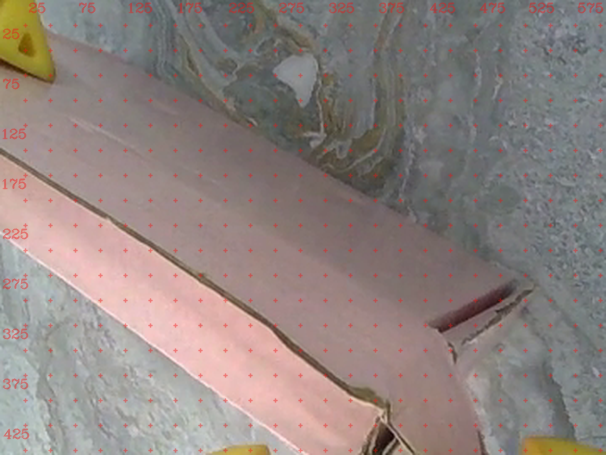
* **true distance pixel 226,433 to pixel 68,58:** 0.155 metres.
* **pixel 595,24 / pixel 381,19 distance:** 0.082 metres.
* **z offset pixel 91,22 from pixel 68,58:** 0.079 metres.
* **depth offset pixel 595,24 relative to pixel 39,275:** -0.091 metres.
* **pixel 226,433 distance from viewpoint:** 0.274 metres.
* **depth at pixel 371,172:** 0.256 metres.
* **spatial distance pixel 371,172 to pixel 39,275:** 0.164 metres.
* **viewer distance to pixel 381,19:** 0.259 metres.
